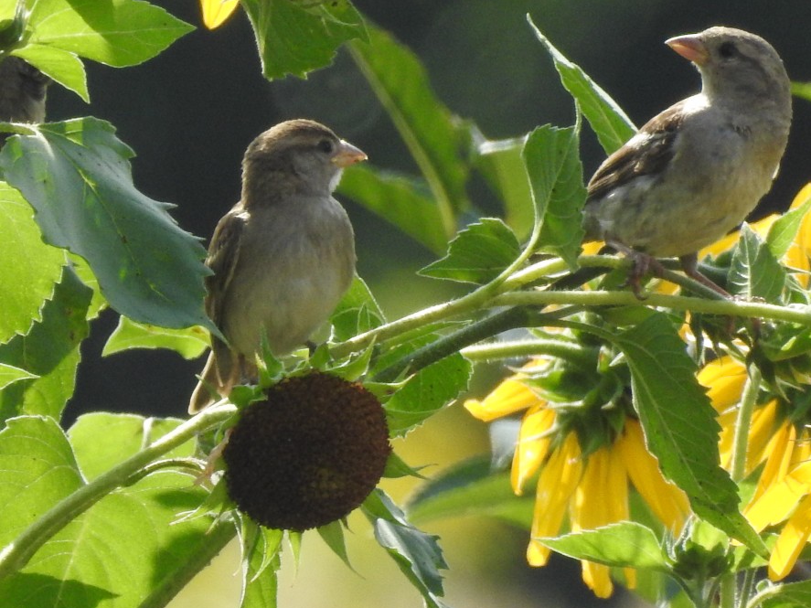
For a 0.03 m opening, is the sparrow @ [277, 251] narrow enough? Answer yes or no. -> No
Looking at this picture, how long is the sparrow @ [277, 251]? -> 0.17 m
